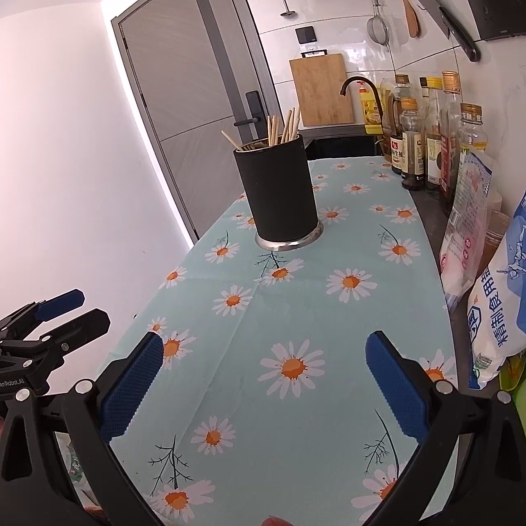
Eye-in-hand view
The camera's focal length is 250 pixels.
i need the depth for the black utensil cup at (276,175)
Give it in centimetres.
Around 33.3 cm
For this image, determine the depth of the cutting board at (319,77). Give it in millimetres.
Around 915 mm
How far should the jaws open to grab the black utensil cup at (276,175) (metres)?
Around 0.100 m
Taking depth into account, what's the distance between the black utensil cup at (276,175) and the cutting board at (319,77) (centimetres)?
Around 98.4 cm
